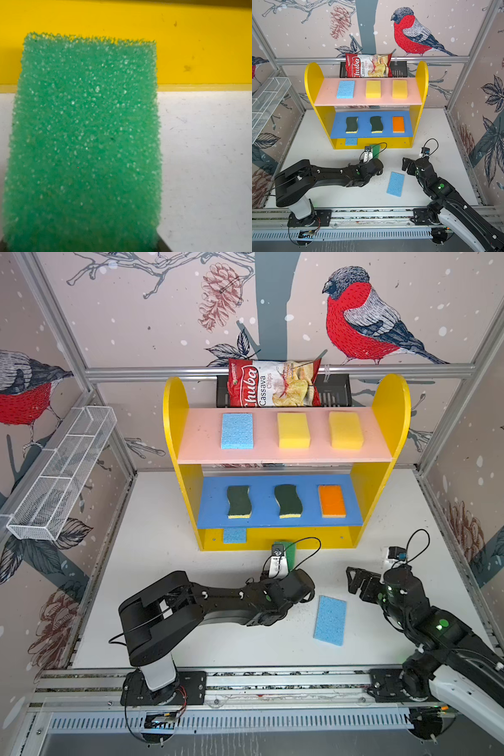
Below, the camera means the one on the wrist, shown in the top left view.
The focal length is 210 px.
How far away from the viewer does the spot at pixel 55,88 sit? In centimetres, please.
9 centimetres.
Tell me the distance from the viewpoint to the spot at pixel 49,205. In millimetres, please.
77 millimetres.
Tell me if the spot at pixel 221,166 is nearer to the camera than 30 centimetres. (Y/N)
Y.
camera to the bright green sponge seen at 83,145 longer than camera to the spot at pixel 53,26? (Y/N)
N.
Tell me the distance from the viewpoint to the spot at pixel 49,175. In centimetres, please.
8 centimetres.
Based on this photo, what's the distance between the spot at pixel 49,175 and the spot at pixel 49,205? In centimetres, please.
1 centimetre.
